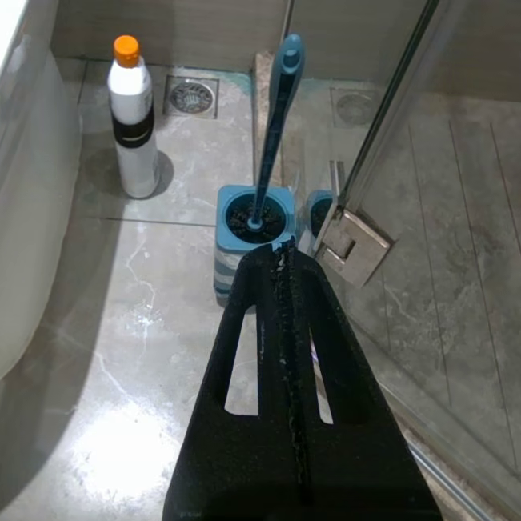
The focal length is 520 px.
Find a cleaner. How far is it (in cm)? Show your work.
Pixel: (130, 89)
Edge pixels: (112, 119), (154, 114)
Size in pixels = √((154 − 112)² + (119 − 114)²) = 42 px
Actual size ≈ 5.6 cm
Depth = focal length × actual size ÷ size in pixels = 520 × 5.6 ÷ 42 = 69.3 cm
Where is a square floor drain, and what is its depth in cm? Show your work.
Pixel: (190, 93)
Edge pixels: (165, 95), (216, 99)
Size in pixels = √((216 − 165)² + (99 − 95)²) = 51 px
Actual size ≈ 9.4 cm
Depth = focal length × actual size ÷ size in pixels = 520 × 9.4 ÷ 51 = 95.8 cm
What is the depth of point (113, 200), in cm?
83.3
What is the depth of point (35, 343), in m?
0.723
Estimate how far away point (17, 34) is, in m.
0.438
